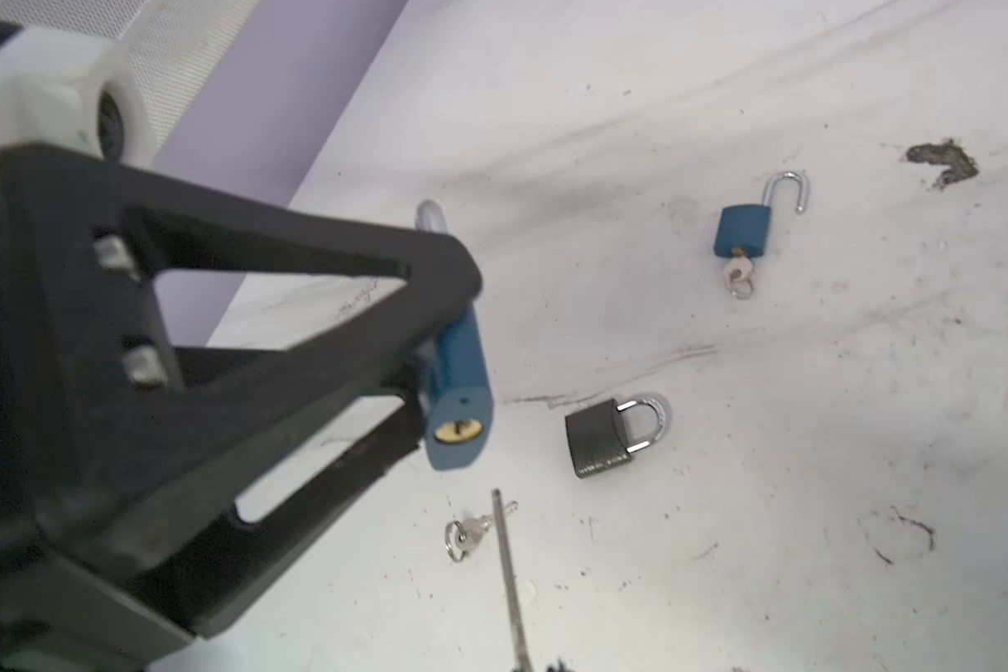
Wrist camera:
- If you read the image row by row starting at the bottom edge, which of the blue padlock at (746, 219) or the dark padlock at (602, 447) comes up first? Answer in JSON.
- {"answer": "the dark padlock"}
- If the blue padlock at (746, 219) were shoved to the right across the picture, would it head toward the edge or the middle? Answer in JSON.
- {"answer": "the edge"}
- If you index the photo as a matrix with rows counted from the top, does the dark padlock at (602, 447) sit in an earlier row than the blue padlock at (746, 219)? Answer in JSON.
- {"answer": "no"}
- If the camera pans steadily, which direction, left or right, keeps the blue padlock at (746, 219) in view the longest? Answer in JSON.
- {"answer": "right"}
